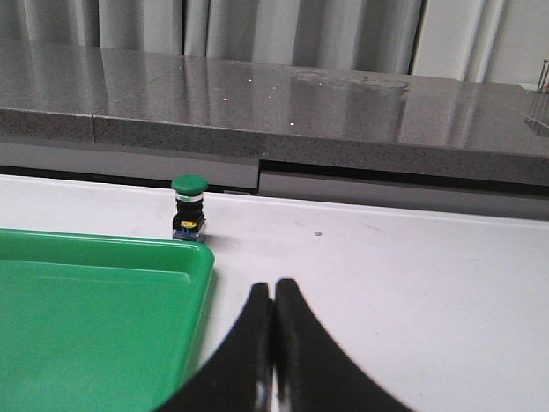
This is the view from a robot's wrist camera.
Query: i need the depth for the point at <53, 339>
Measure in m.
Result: Somewhere near 0.360 m.
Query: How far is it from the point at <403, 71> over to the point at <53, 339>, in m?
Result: ~1.061 m
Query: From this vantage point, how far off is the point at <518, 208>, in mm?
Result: About 622 mm.
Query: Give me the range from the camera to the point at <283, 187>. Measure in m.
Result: The camera is 0.624 m from the point at <283, 187>.
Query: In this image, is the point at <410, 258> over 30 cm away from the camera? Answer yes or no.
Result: yes
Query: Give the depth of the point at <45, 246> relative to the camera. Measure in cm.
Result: Around 44.7 cm.
